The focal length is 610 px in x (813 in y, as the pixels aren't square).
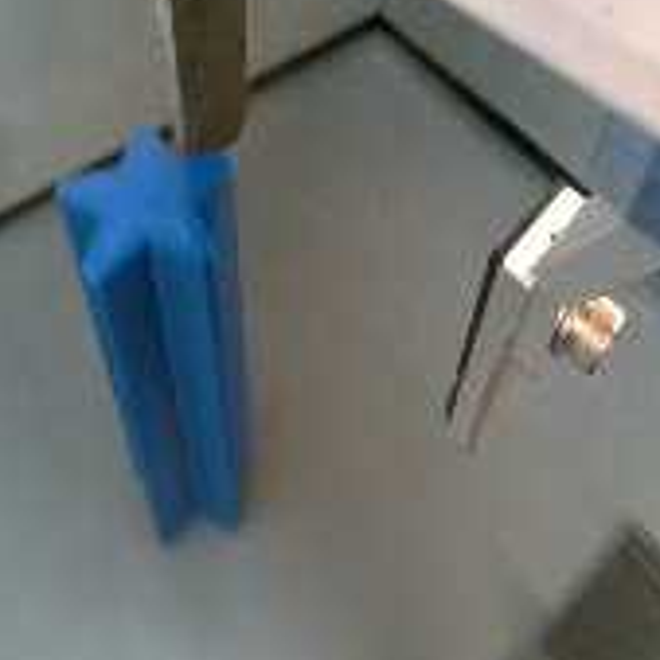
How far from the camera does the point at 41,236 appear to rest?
0.28m

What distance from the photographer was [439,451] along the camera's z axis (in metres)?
0.23

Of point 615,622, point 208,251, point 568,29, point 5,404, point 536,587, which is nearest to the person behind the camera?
point 568,29

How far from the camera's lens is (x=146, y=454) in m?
0.17

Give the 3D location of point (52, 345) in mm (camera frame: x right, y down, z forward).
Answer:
(-116, 5, 249)

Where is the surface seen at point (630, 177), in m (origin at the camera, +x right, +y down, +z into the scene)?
(0.042, -0.016, 0.090)

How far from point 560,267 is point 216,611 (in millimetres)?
144

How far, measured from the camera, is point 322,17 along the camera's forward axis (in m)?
0.36

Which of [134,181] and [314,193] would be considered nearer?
[134,181]

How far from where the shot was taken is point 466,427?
5.13 inches

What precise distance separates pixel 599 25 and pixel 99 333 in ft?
0.39

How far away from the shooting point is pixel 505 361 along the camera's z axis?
11.6 cm

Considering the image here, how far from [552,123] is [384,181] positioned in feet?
0.28

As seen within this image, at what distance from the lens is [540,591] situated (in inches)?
8.13

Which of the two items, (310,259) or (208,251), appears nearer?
(208,251)

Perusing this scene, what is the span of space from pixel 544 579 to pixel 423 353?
0.268 ft

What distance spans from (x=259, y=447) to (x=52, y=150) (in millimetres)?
157

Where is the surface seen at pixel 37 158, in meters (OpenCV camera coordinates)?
(-0.140, -0.062, 0.286)

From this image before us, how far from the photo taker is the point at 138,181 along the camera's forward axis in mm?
149

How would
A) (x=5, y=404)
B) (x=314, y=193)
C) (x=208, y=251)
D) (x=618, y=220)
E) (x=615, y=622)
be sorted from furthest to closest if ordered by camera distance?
1. (x=314, y=193)
2. (x=5, y=404)
3. (x=615, y=622)
4. (x=208, y=251)
5. (x=618, y=220)

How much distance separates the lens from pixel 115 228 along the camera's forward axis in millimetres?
140

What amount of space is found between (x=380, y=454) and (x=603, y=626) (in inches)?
3.34

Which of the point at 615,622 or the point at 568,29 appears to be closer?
the point at 568,29
